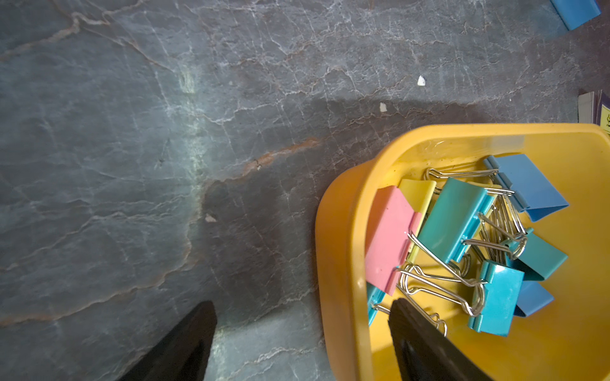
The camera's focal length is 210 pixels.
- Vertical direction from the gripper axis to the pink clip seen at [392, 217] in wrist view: up
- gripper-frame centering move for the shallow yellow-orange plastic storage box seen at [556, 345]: 20 cm right and 9 cm down
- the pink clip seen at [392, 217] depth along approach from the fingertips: 4 cm
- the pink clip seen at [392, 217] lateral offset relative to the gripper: 5 cm right
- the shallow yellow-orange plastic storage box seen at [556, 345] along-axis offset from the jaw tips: 3 cm
